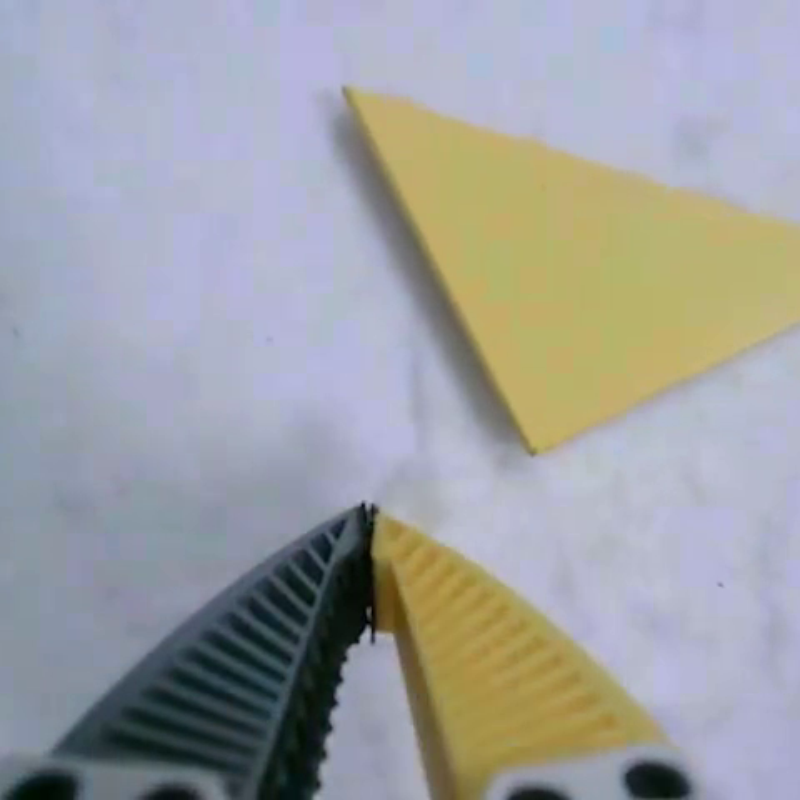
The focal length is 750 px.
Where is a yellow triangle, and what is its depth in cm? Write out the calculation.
Pixel: (600, 284)
Opposite edges: (538, 451), (626, 174)
Apparent size = sqrt((626 - 538)^2 + (451 - 174)^2) = 291 px
Real size: about 4.8 cm
Depth = focal length * real size / apparent size = 750 * 4.8 / 291 = 12.4 cm
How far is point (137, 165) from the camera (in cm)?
13.4
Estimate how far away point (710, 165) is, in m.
0.130
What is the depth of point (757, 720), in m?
0.140
